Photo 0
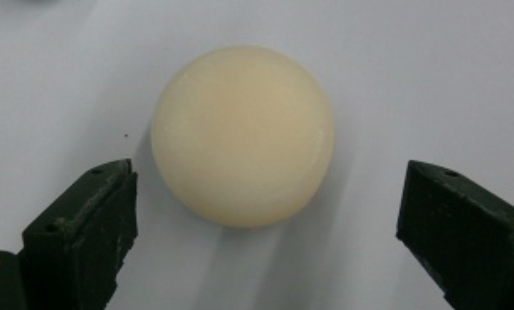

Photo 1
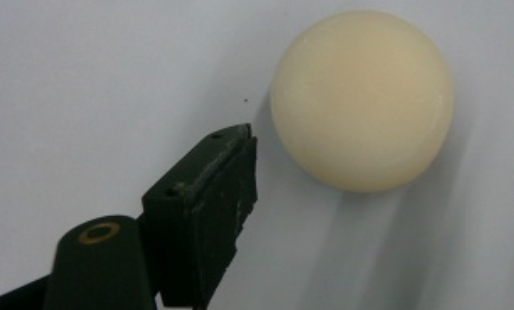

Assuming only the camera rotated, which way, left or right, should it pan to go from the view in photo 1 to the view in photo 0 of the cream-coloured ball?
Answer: right
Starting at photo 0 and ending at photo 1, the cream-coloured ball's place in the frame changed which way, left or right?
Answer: right
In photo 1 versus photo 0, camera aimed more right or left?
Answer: left
